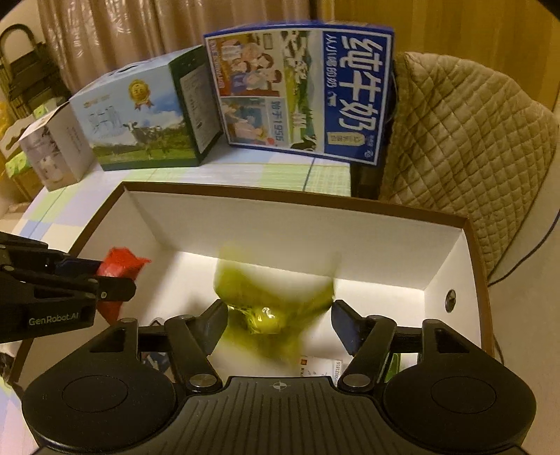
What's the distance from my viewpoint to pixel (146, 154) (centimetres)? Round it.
44
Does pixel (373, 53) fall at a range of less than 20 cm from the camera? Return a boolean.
false
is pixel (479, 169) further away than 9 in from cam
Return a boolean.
true
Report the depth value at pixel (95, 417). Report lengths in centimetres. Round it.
4
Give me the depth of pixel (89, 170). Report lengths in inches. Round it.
20
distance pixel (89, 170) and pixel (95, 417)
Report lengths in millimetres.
680
